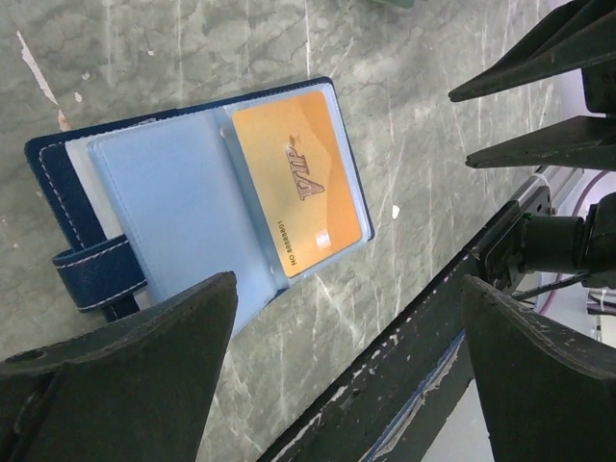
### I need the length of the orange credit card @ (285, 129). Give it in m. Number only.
0.085

